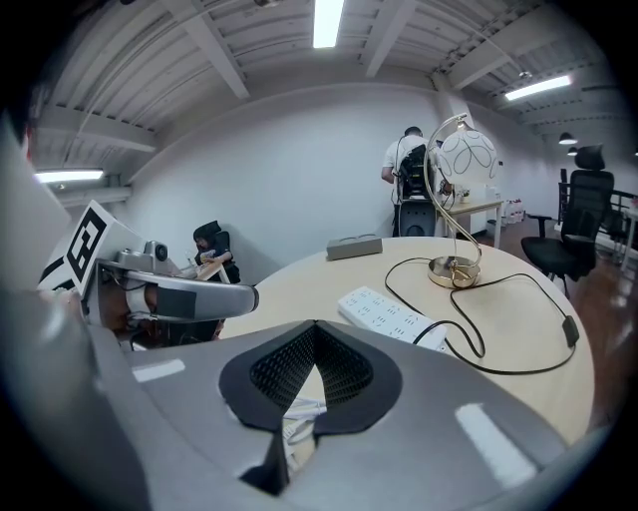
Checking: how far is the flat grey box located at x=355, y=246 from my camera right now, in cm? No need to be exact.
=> Its depth is about 61 cm.
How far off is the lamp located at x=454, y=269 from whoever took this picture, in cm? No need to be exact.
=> Close to 32 cm.
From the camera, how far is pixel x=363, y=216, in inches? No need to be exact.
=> Estimated at 75 in.
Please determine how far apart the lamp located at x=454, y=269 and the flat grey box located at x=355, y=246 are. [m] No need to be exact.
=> Close to 0.37 m.
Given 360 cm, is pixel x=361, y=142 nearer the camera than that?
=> yes
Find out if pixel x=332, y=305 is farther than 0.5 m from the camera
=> no
